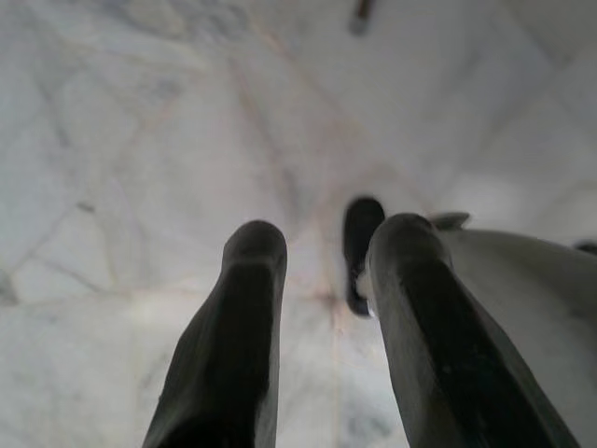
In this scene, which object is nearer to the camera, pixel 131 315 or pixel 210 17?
pixel 210 17

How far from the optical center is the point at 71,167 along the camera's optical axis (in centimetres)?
62.5

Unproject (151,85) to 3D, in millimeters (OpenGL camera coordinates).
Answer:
(-238, 214, -601)

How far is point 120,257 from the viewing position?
2.081 feet

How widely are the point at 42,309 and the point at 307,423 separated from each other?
1.622 feet

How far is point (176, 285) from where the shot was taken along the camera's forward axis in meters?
0.634

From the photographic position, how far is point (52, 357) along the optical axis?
0.663 metres

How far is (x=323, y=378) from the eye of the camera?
2.041ft

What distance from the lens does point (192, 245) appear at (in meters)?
0.624

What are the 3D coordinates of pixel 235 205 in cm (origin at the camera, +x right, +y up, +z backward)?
(-10.7, 2.5, -61.2)

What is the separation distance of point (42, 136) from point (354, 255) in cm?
54.3

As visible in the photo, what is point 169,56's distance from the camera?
59.5 centimetres

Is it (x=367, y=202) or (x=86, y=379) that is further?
(x=86, y=379)

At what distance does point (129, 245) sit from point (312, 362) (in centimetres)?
35.9

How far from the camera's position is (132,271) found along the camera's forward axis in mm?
636

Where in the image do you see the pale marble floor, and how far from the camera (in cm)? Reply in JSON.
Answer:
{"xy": [141, 140], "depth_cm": 61.1}

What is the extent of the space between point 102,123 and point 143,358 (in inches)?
15.73
